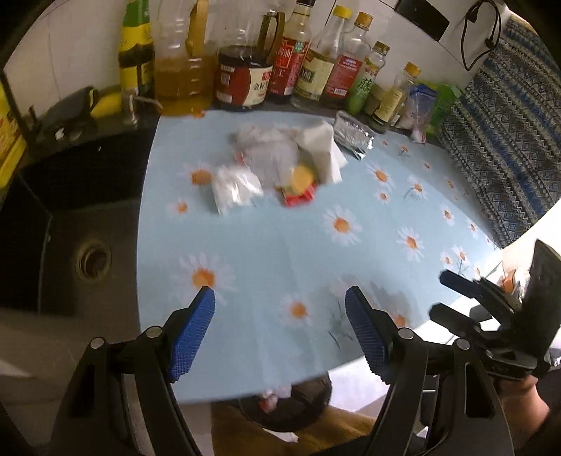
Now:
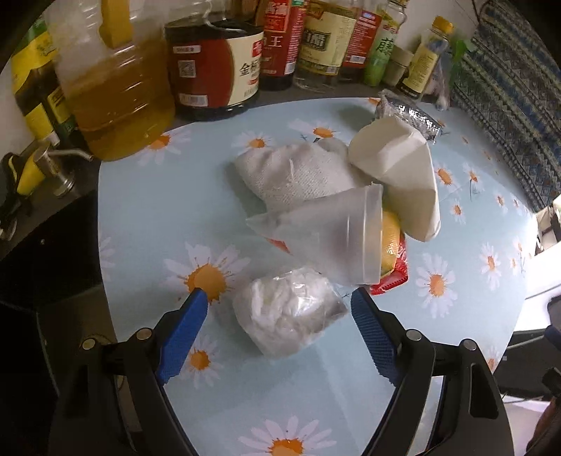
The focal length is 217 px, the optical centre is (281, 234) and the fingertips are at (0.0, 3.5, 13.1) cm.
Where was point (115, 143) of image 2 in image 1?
[174, 107]
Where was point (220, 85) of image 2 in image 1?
[240, 92]
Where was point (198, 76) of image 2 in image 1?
[229, 84]
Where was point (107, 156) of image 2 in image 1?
[167, 112]
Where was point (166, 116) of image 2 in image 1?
[206, 102]
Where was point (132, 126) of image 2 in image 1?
[186, 101]
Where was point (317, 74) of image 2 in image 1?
[306, 98]
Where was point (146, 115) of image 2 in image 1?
[195, 98]
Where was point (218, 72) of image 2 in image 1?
[241, 85]
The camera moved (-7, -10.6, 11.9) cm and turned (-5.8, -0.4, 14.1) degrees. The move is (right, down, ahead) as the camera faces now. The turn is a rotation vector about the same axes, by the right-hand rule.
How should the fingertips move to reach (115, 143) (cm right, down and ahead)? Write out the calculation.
Same point in image 1: (174, 107)
Lens distortion: too large to triangulate
Depth by eye ≈ 15.4 cm
Right of the camera ≈ -16.5 cm
Down from the camera ≈ -9.0 cm
Offset = (right, down, depth) - fingertips = (-16.5, -9.0, 15.4) - (0.0, 3.5, 13.1) = (-16.5, -12.5, 2.3) cm
Between the fingers? no
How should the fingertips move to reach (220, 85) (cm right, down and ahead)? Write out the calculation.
Same point in image 1: (240, 92)
Lens distortion: too large to triangulate
Depth by eye ≈ 16.3 cm
Right of the camera ≈ -5.8 cm
Down from the camera ≈ -14.1 cm
Offset = (right, down, depth) - fingertips = (-5.8, -14.1, 16.3) - (0.0, 3.5, 13.1) = (-5.8, -17.6, 3.2) cm
Between the fingers? no
